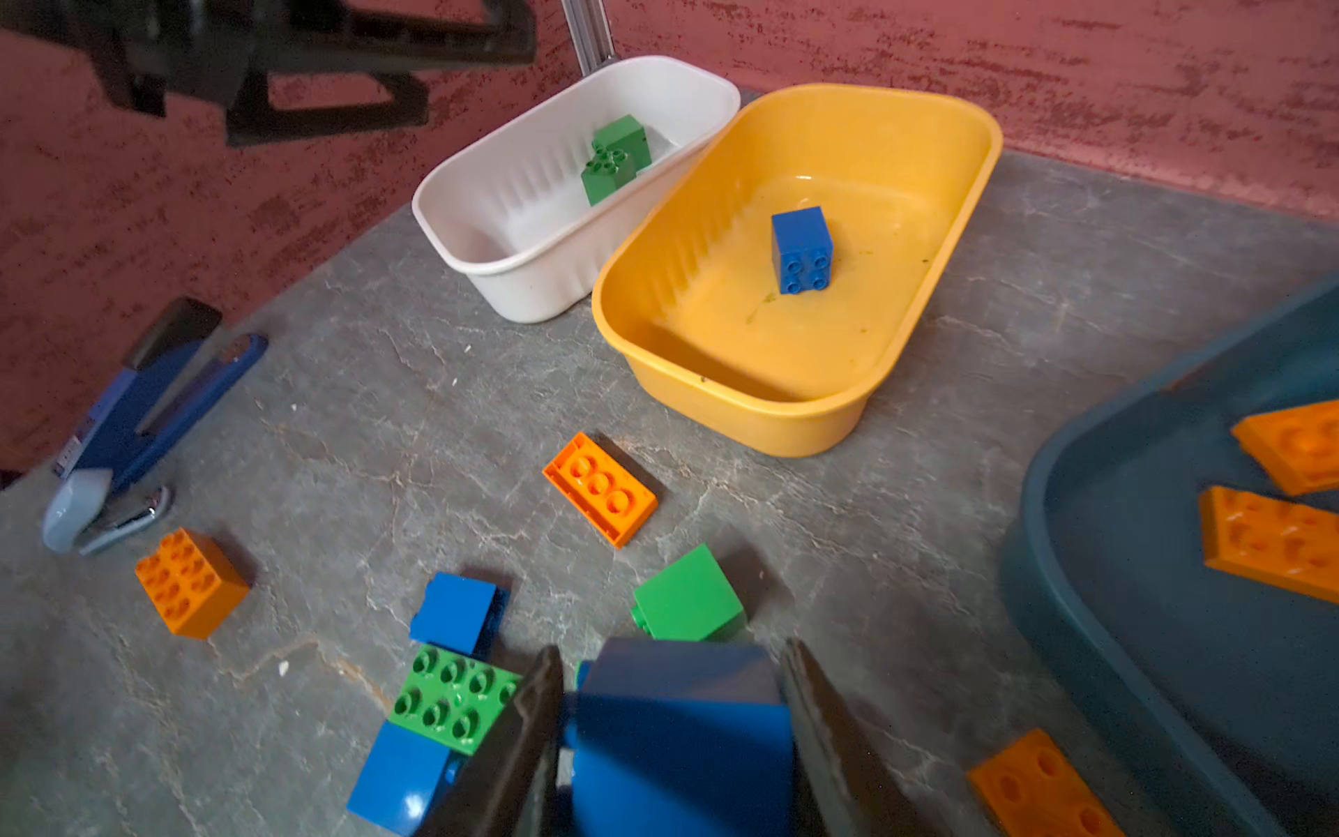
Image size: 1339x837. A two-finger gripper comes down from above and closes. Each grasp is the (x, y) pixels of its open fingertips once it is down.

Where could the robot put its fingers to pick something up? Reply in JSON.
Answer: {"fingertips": [[568, 530], [635, 457]]}

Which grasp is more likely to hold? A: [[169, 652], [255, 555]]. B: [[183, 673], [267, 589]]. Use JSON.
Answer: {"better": "A", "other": "misses"}

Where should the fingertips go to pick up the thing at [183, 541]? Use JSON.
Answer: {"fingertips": [[161, 624], [239, 543]]}

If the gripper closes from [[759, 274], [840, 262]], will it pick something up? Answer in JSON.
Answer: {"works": true}

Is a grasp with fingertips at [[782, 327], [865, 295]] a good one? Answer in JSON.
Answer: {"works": false, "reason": "misses"}

